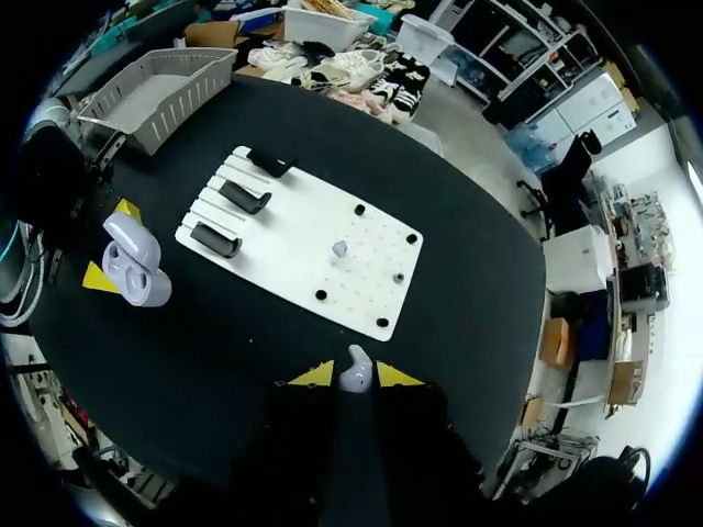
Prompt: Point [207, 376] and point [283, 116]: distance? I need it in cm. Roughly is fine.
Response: 39

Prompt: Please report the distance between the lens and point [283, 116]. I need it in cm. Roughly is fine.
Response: 30

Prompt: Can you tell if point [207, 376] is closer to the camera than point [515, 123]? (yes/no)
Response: Yes.

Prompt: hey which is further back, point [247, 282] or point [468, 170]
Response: point [468, 170]

